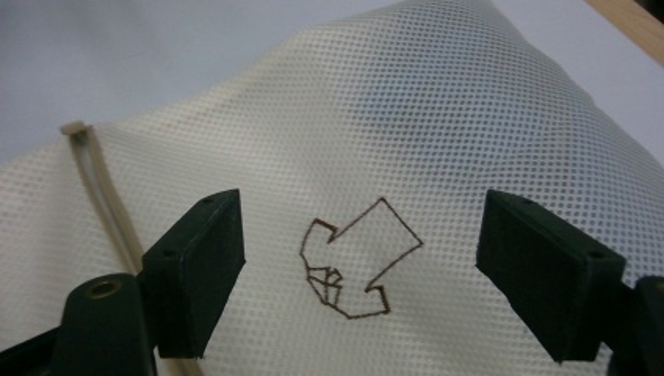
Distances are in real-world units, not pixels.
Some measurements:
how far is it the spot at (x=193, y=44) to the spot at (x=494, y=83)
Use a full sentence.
As the crow flies, the spot at (x=193, y=44) to the spot at (x=494, y=83) is 19.5 centimetres.
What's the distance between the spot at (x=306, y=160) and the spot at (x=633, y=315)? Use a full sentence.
The distance from the spot at (x=306, y=160) to the spot at (x=633, y=315) is 15.8 centimetres.
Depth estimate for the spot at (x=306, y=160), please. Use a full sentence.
The distance between the lens and the spot at (x=306, y=160) is 19.8 centimetres.
